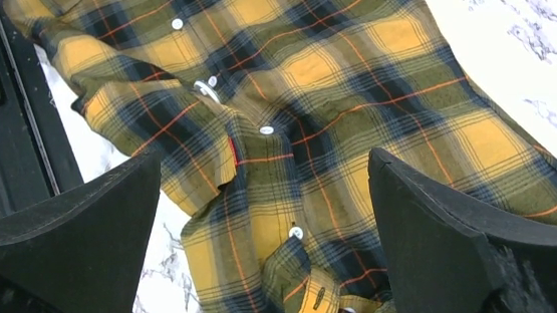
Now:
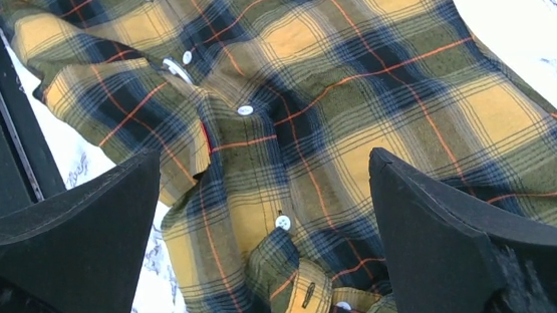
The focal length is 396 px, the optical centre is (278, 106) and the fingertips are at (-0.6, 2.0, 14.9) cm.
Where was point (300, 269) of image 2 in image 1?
[312, 274]
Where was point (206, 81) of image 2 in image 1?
[231, 103]
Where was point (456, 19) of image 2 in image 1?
[452, 61]
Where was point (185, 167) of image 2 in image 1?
[209, 178]
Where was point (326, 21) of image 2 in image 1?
[340, 56]
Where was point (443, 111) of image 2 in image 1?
[441, 139]
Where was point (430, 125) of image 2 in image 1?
[430, 150]
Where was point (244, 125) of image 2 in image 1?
[266, 143]
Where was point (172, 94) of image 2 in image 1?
[204, 112]
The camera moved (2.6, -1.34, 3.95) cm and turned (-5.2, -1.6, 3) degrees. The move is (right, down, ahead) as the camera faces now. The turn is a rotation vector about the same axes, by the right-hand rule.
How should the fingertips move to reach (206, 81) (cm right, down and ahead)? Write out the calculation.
In image 1: (231, 103)
Lens distortion: small
Corrected for the turn = (231, 103) rotated by (5.2, 1.6, -3) degrees = (241, 69)
Shift in x = 241 − 206 = 35 px
Pixels from centre = 241 − 278 = -37 px
Depth = (focal length × move right − pixels from centre × move ahead) / shift = (396 × 2.6 − (-37) × 3.95) / 35 = (1029.6 − (-146.15)) / 35 = 1175.75 / 35 = 33.6 cm
Right of the camera = (x − centre x) × depth / focal length = (206 − 278) × 33.6 / 396 = -6.1 cm
Down from the camera = (y − centre y) × depth / focal length = (81 − 106) × 33.6 / 396 = -2.1 cm
Offset = (right, down, depth) − fingertips = (-6.1, -2.1, 33.6) − (-0.6, 2.0, 14.9) = (-5.5, -4.1, 18.7) cm
Between the fingers? no
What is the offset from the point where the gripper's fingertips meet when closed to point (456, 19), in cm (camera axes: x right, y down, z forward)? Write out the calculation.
In image 1: (452, 61)
Lens distortion: small
Corrected for the turn = (452, 61) rotated by (5.2, 1.6, -3) degrees = (465, 14)
Shift in x = 465 − 456 = 9 px, too small to triangulate
Depth by eye ≈ 33.3 cm
Right of the camera ≈ 15.1 cm
Down from the camera ≈ -7.4 cm
Offset = (right, down, depth) − fingertips = (15.1, -7.4, 33.3) − (-0.6, 2.0, 14.9) = (15.7, -9.4, 18.4) cm
Between the fingers? no
